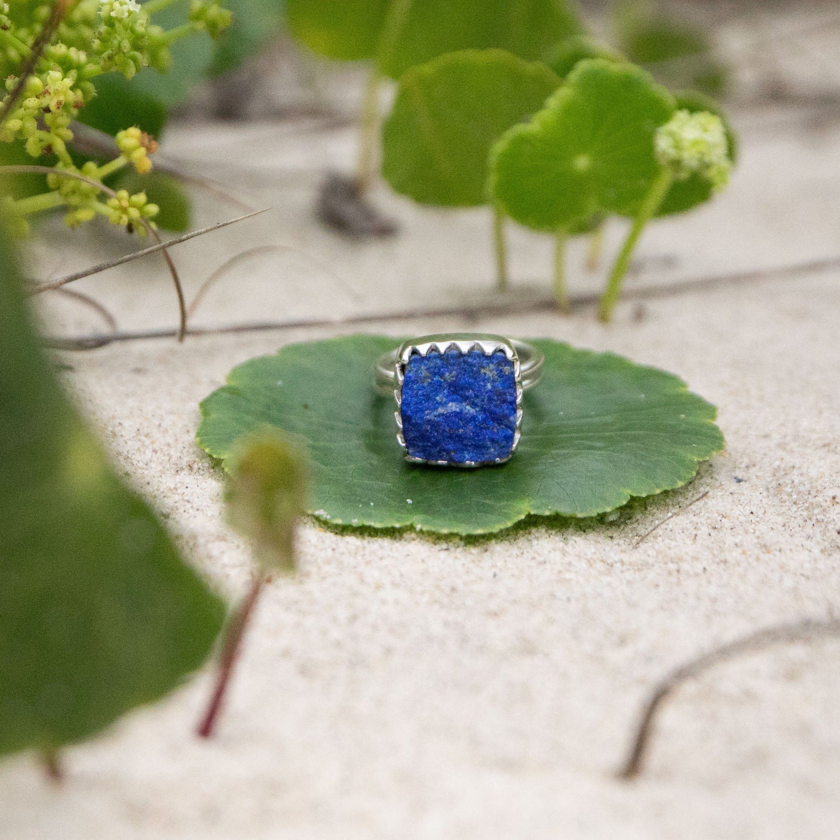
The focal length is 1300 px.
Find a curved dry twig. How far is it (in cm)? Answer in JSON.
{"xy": [132, 256], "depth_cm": 16.1}
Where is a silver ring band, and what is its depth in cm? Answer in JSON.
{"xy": [522, 350], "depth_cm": 18.9}
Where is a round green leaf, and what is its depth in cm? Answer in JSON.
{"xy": [546, 474], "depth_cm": 15.9}
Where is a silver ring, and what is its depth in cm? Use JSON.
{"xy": [460, 397], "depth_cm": 16.2}
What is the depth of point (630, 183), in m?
0.208
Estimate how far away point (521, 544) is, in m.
0.151
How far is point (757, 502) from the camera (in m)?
0.159
